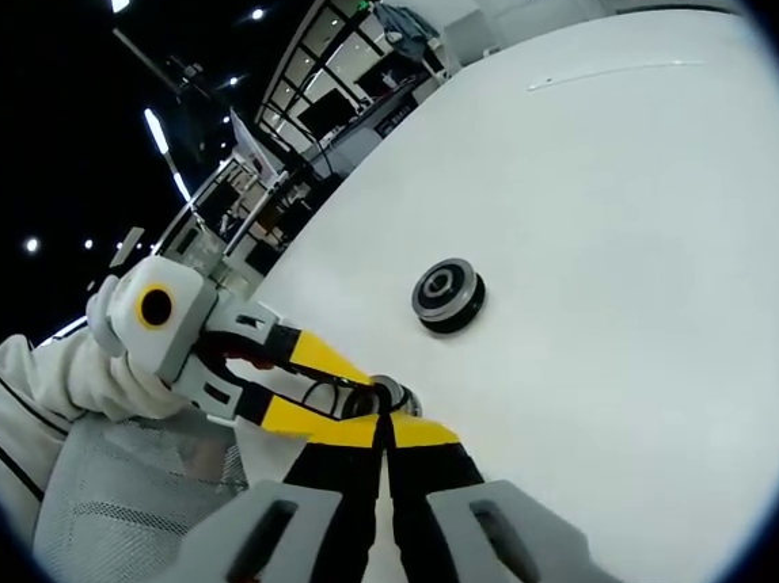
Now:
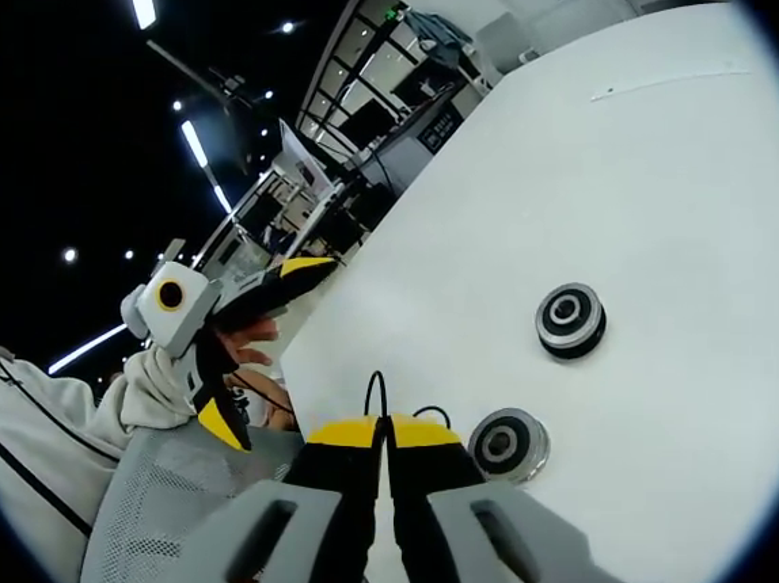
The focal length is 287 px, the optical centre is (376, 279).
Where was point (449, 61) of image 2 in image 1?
[414, 54]
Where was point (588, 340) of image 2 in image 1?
[460, 314]
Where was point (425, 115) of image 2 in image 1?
[384, 107]
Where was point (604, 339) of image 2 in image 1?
[482, 315]
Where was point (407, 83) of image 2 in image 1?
[371, 74]
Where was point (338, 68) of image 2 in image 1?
[305, 57]
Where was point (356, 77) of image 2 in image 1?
[322, 67]
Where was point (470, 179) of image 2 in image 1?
[400, 167]
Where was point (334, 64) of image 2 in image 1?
[301, 52]
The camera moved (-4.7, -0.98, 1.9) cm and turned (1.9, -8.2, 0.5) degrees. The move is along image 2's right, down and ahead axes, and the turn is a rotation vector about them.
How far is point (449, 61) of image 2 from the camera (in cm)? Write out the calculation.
In image 1: (414, 54)
Lens distortion: too large to triangulate
Depth by eye ≈ 176.8 cm
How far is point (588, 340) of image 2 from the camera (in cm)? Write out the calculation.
In image 1: (460, 314)
Lens distortion: too large to triangulate
Depth by eye ≈ 11.8 cm
